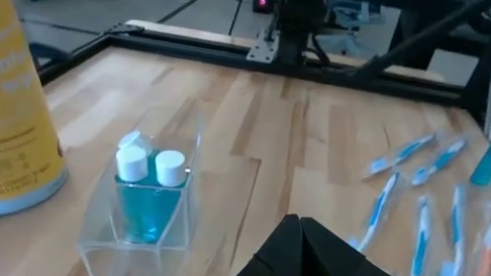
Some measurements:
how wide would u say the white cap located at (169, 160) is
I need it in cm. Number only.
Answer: 2.1
